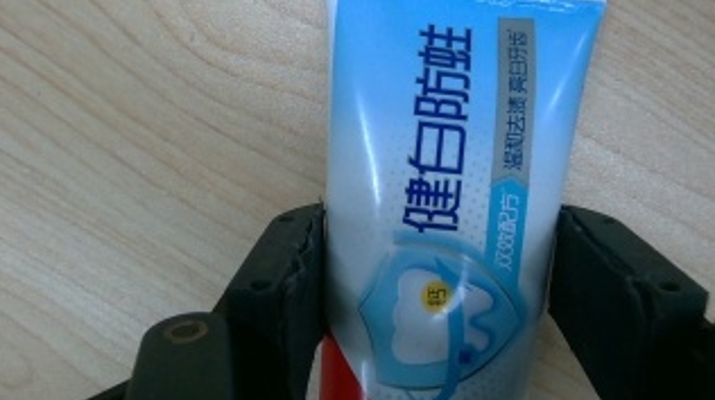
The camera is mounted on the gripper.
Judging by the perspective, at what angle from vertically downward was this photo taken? 8°.
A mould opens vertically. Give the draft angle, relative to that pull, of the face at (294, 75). 90°.
